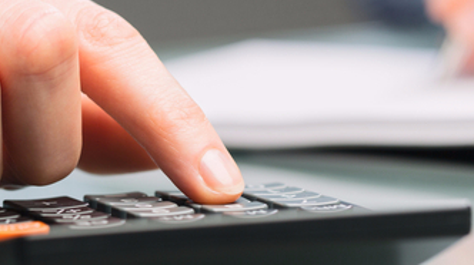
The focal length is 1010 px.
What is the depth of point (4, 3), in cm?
23.8
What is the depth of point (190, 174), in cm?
24.9
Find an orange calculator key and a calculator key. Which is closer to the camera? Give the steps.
Orange calculator key: pixel (12, 230), depth: about 19.7 cm
Calculator key: pixel (43, 204), depth: about 24.3 cm
Depths: 19.7 < 24.3
Answer: orange calculator key
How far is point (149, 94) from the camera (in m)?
0.256
